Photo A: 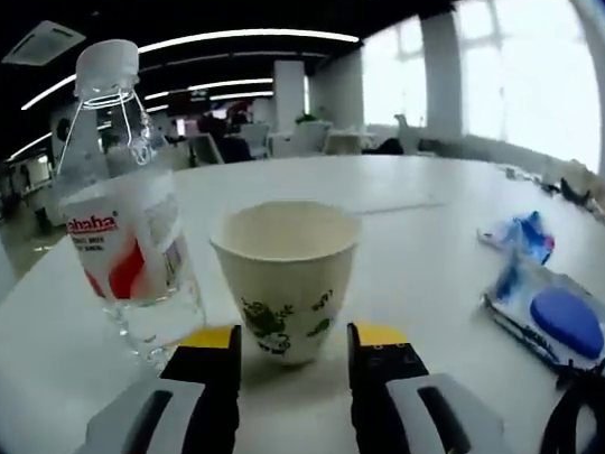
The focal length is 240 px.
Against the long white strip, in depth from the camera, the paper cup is closer.
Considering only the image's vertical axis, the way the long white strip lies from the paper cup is up.
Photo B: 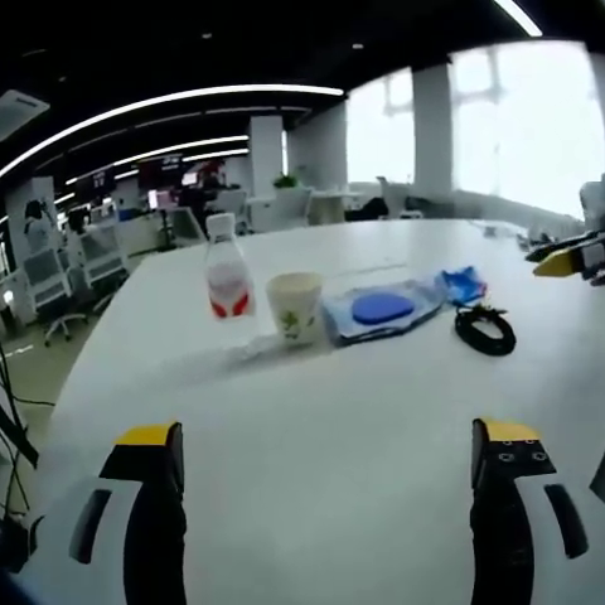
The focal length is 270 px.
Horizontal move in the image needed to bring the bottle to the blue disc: right.
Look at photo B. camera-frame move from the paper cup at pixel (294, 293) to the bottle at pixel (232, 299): 6.7 cm left, 0.8 cm down and 2.3 cm back
